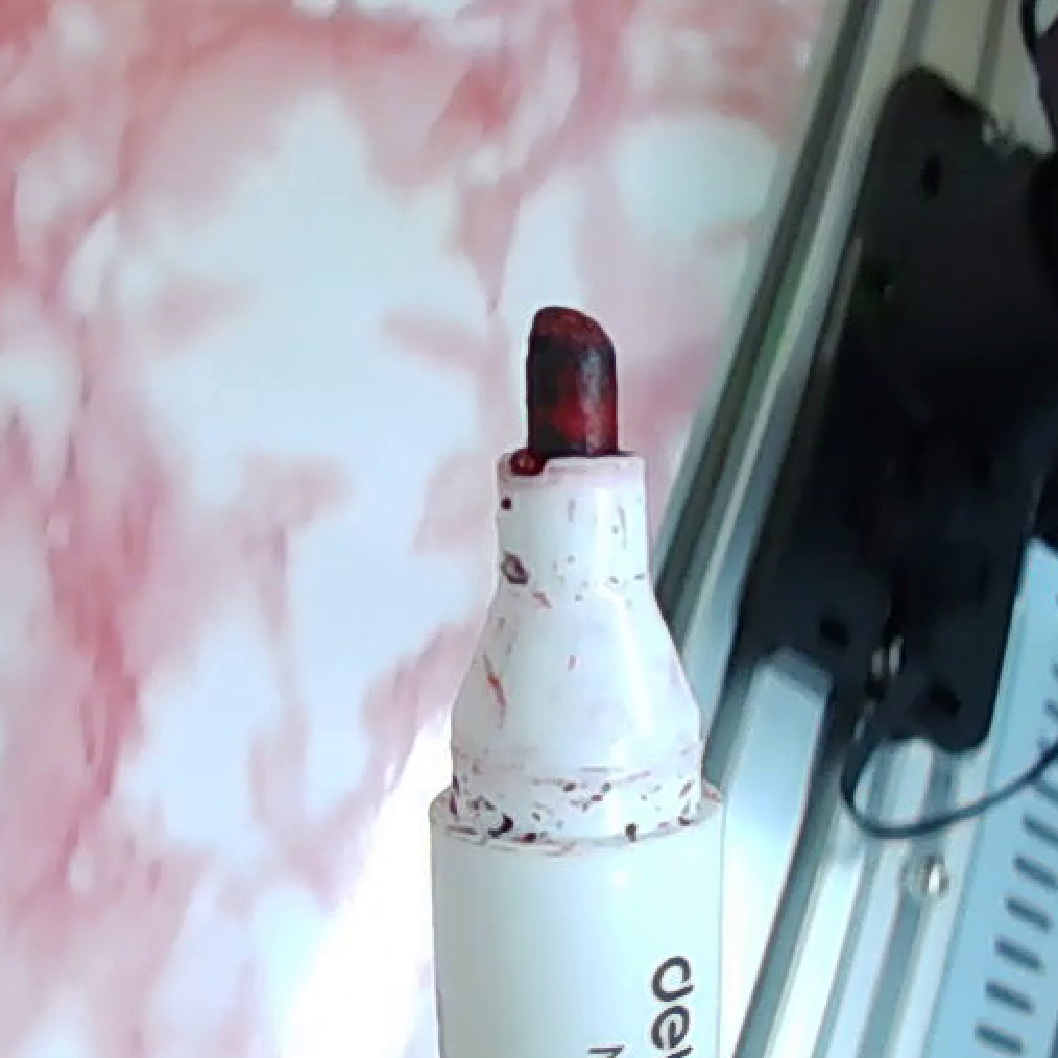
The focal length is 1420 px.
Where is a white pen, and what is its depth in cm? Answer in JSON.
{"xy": [579, 823], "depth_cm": 6.7}
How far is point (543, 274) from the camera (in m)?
0.311
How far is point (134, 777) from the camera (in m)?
0.229
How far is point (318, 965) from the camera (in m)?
0.233
